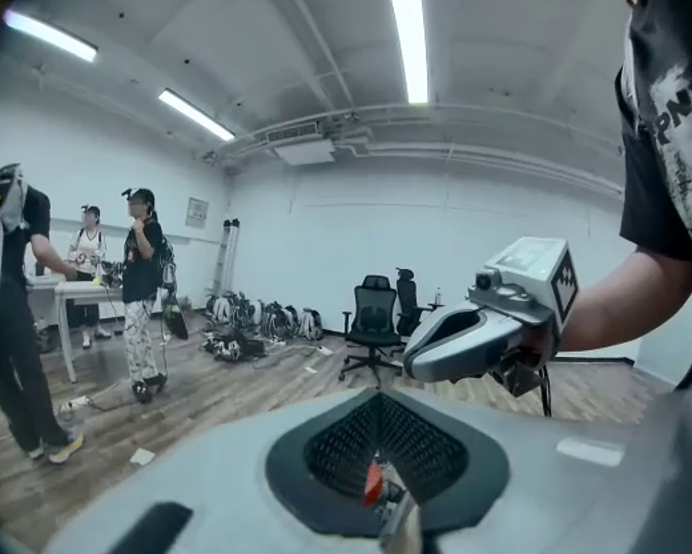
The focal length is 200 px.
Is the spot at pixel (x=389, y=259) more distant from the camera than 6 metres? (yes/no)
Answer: No.
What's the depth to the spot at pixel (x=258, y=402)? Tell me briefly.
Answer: Close to 1.37 metres.
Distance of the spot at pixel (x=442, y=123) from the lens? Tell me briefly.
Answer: Around 2.21 metres.
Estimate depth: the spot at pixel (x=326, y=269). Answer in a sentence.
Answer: The camera is 3.32 metres from the spot at pixel (x=326, y=269).
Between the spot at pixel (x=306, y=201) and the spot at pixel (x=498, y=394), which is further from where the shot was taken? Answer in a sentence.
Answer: The farther one is the spot at pixel (x=306, y=201).
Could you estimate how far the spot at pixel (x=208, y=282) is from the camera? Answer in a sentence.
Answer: It's about 4.04 metres away.
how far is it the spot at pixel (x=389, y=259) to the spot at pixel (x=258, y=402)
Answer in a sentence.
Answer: The distance is about 2.44 metres.
